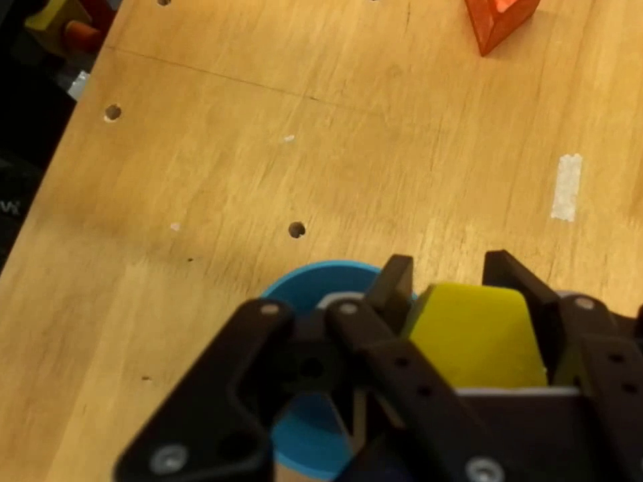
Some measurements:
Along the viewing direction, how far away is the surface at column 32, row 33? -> 763mm
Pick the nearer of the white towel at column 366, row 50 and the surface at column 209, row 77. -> White towel not visible
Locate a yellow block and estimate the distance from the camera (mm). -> column 477, row 339, 126mm
